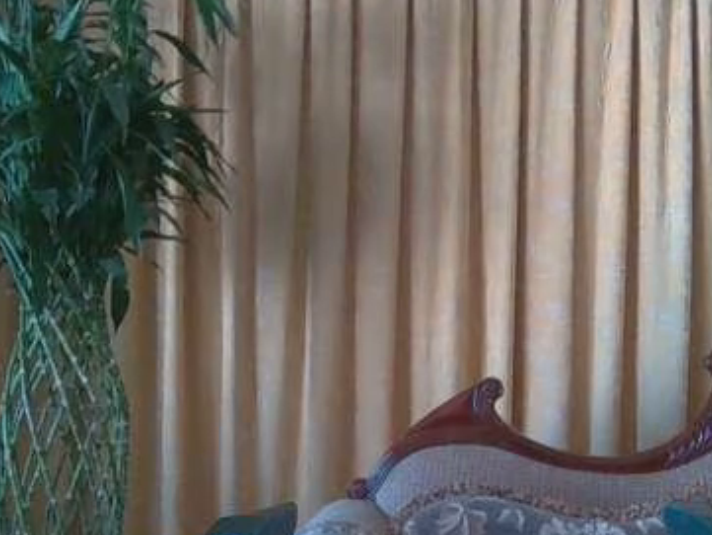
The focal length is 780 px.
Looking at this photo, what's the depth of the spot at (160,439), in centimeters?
Roughly 256.6 centimeters.
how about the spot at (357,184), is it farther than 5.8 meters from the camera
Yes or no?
No
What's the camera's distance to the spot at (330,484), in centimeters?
248.8 centimeters or so.
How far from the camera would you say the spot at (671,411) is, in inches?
Roughly 89.0 inches.
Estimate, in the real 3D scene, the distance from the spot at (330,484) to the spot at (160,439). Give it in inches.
Roughly 22.5 inches in a straight line.
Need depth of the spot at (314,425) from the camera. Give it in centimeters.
About 251.4 centimeters from the camera.
